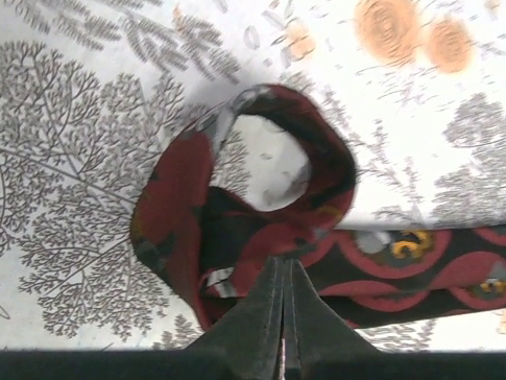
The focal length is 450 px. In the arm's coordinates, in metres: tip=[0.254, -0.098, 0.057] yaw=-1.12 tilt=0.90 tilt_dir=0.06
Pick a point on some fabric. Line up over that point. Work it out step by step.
Fabric: pixel (393, 276)
Spot straight below the gripper: (235, 248)
Gap right in the picture: about 0.074 m
Gap up in the picture: about -0.016 m
Picture right, in the arm's axes = (cos(yaw), sin(yaw)) = (cos(-1.12), sin(-1.12)) = (0.436, -0.900)
Picture up, in the arm's axes = (-sin(yaw), cos(yaw)) = (0.900, 0.436)
Move = gap right * picture right + gap up * picture up = 0.074 * (0.436, -0.900) + (-0.016) * (0.900, 0.436) = (0.018, -0.074) m
Goal = tip + move = (0.254, -0.098) + (0.018, -0.074) = (0.272, -0.172) m
Length of the move = sqrt(0.018^2 + (-0.074)^2) = 0.076 m
Lined up before the move (within 0.02 m)? 0.076 >= 0.02, so no
